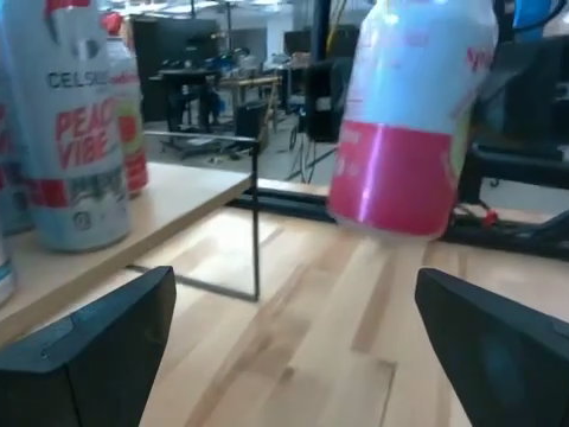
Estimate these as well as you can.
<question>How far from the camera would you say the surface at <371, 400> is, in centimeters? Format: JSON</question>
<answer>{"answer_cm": 30.8}</answer>
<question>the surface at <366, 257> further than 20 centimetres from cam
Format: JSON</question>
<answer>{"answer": true}</answer>
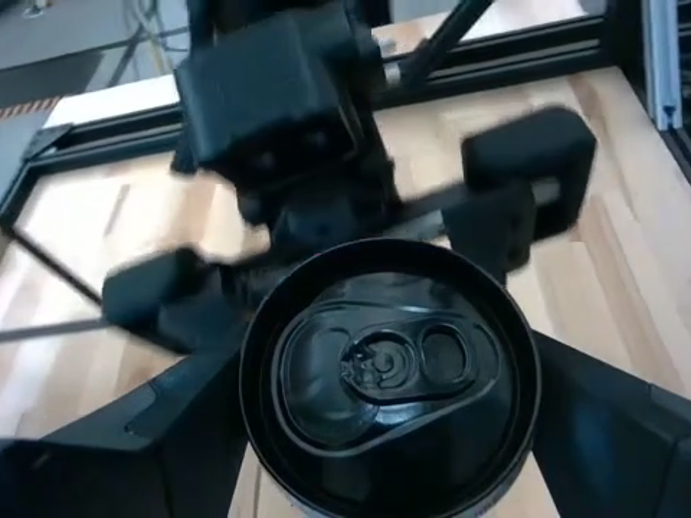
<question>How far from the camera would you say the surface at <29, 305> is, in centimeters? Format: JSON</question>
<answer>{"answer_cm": 48.7}</answer>
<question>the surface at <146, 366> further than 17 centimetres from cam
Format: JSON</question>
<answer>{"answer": true}</answer>
